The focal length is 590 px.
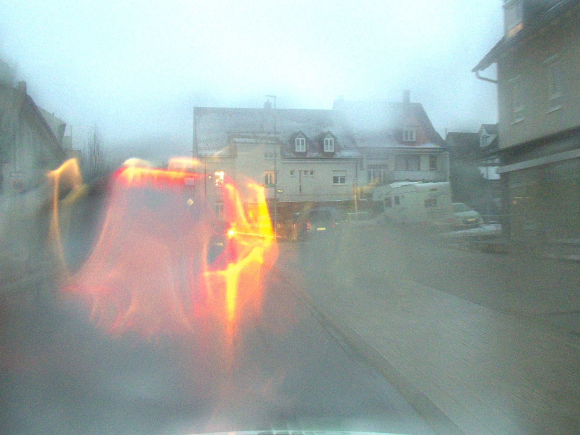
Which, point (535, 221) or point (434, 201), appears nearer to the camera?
point (535, 221)

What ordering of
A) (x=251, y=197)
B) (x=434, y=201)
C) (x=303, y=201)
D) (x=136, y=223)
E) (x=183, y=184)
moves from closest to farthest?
(x=434, y=201)
(x=303, y=201)
(x=251, y=197)
(x=183, y=184)
(x=136, y=223)

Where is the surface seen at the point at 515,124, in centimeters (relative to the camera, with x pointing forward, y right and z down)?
(2188, 832, -327)

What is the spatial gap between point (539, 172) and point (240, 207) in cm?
3745

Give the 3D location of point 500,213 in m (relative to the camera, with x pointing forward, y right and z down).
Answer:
(19.79, 7.04, -0.14)

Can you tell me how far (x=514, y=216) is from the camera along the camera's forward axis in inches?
878

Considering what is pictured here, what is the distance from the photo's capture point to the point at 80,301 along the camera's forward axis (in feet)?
36.1

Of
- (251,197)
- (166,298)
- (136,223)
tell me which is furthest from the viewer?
(136,223)

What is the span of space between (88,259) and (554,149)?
23.3 metres

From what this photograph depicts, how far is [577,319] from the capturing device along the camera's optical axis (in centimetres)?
817

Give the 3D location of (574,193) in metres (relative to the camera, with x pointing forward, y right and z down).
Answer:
(18.57, 8.88, -0.73)

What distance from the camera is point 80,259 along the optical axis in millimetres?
31155

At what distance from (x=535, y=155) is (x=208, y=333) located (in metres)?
15.9

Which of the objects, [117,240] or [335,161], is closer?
[117,240]

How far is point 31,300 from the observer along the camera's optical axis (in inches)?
640

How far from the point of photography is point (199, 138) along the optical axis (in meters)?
56.6

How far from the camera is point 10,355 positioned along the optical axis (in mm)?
6706

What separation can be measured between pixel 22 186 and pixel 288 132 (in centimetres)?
3322

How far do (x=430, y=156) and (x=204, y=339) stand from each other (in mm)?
56909

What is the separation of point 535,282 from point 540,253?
579 cm

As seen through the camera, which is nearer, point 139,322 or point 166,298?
point 139,322

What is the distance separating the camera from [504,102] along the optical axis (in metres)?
22.8

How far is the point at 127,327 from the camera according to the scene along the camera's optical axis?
8.10 metres
